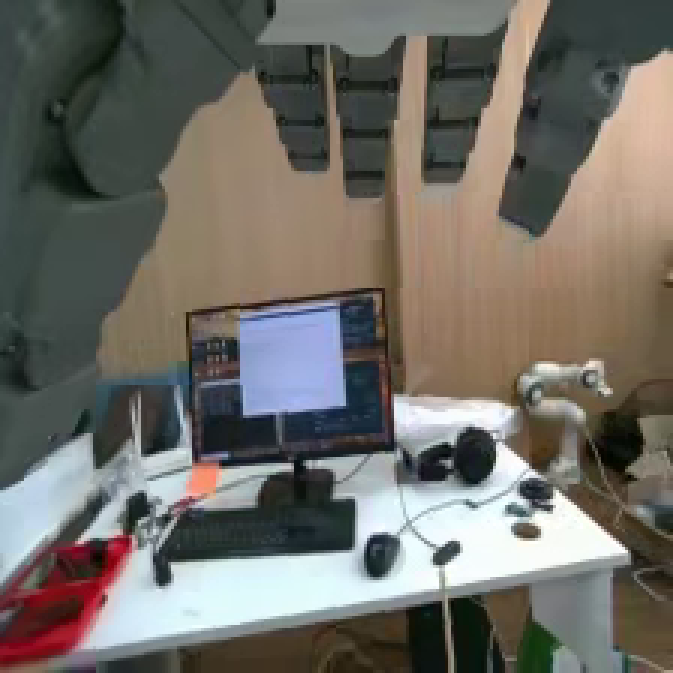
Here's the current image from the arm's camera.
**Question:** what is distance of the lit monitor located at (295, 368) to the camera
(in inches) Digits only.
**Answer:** 43.1

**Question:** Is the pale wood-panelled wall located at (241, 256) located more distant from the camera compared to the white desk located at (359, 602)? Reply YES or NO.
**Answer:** YES.

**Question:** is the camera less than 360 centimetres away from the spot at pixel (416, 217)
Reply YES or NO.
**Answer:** YES.

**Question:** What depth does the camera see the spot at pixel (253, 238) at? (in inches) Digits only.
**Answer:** 104.4

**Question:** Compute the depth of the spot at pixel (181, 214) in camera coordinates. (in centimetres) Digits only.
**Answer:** 260.7

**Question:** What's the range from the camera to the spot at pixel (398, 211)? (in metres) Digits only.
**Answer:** 2.554

